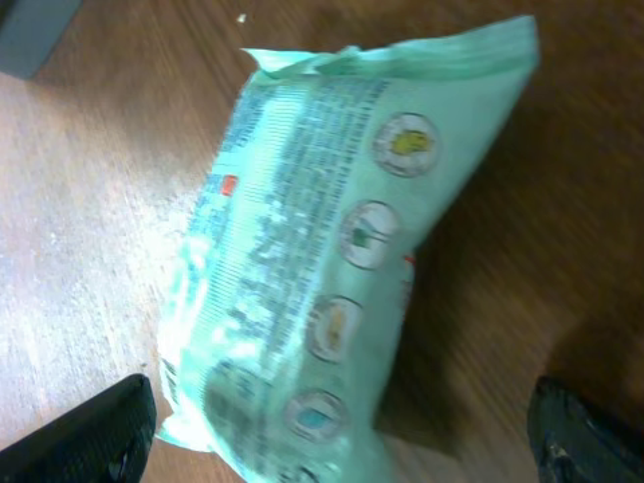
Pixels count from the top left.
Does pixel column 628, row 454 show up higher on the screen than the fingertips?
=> no
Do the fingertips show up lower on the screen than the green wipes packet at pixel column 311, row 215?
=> yes
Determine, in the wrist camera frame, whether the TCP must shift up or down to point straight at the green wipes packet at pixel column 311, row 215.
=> up
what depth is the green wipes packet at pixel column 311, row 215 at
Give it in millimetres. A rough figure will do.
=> 92
